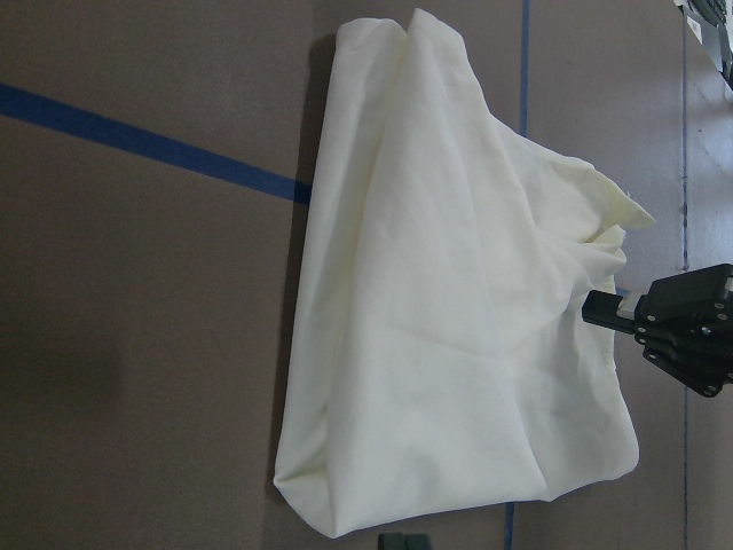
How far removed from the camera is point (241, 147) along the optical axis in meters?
0.23

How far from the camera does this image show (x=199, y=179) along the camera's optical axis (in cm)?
21.5

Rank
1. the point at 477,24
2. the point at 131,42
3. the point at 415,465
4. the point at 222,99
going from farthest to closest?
the point at 477,24 → the point at 415,465 → the point at 222,99 → the point at 131,42

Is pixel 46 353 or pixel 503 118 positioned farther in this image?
pixel 503 118

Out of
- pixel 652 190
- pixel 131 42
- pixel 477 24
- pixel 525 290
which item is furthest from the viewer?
pixel 652 190

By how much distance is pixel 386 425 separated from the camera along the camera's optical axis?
0.787 feet

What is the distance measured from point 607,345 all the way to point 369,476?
0.28 meters

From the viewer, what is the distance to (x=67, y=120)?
0.598ft

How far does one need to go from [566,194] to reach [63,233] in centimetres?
32.7

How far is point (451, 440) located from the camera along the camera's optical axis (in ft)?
0.89

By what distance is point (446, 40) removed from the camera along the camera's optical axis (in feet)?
0.89

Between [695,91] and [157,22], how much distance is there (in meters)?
0.76

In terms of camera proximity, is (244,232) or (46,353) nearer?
(46,353)

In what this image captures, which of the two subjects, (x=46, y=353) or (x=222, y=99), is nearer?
(x=46, y=353)

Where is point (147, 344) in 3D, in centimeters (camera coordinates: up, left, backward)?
(-2.5, 8.1, -19.7)

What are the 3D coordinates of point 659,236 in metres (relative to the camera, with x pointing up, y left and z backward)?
(0.047, -0.328, -0.597)

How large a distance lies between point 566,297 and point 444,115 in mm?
159

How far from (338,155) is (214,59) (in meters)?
0.07

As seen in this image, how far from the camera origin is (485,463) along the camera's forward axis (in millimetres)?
288

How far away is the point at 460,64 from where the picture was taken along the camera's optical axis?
275 mm

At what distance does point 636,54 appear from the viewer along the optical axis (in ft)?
1.88

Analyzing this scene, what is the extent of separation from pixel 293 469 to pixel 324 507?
21 millimetres

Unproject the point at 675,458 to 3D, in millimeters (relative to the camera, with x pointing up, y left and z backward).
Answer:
(-205, -350, -603)
